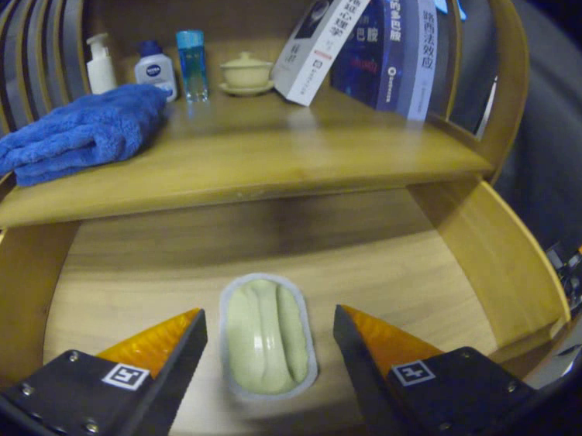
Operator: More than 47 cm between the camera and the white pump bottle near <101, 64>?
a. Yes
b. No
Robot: b.
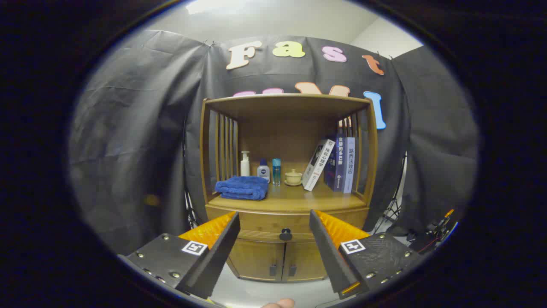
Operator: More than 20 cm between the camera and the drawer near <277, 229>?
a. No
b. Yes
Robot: b.
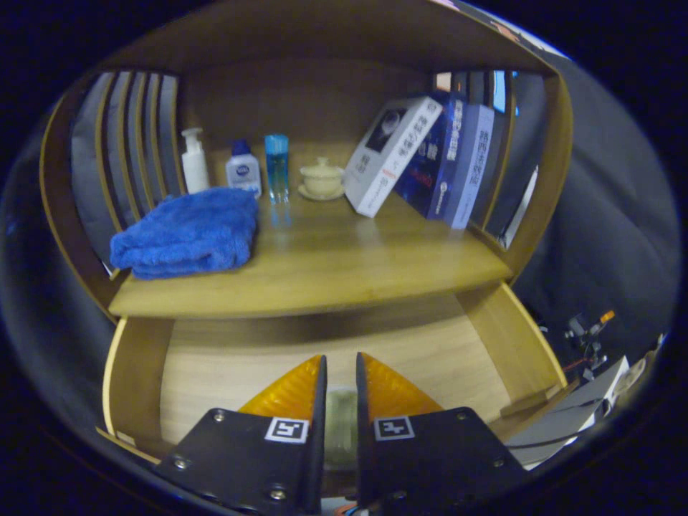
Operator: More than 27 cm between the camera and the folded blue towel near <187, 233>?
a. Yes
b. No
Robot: b.
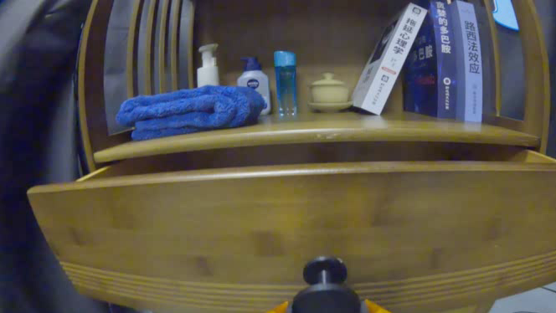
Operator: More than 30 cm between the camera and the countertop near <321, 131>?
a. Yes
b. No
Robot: b.
